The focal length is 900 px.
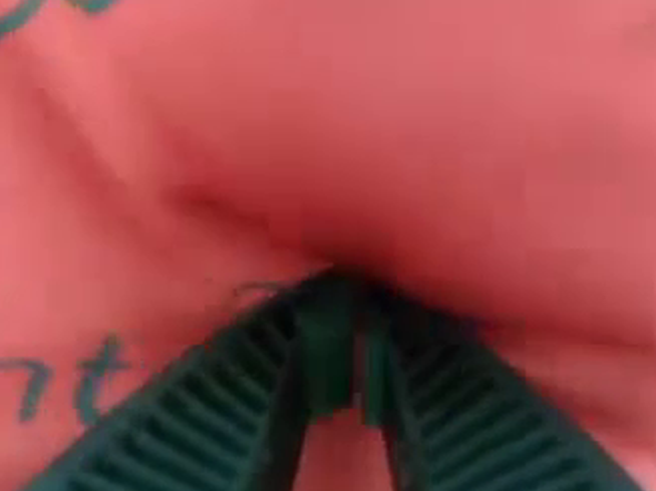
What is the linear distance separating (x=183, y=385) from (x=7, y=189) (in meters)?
0.046

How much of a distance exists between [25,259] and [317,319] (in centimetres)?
4.6

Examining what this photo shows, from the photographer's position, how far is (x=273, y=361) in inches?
4.59

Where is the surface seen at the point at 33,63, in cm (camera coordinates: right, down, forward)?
(-4.1, -2.6, 13.0)

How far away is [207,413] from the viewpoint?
104mm

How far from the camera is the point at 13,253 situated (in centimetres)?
13.9

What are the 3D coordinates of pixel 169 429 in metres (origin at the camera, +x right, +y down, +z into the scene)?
(-0.017, 0.020, 0.102)

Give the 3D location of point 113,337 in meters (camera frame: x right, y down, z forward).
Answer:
(-0.032, 0.014, 0.144)

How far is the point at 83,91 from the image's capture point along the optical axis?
12.9 cm

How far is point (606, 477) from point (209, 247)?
0.228 feet

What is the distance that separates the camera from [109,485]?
93 millimetres

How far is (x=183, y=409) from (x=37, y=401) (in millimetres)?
49

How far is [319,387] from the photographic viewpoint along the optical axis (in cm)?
12.5

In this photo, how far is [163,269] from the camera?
0.460 ft

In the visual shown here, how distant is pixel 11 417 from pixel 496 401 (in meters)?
0.079

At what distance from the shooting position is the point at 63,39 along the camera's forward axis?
0.127 meters

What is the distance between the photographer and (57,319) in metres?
0.142

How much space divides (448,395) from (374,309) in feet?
0.074
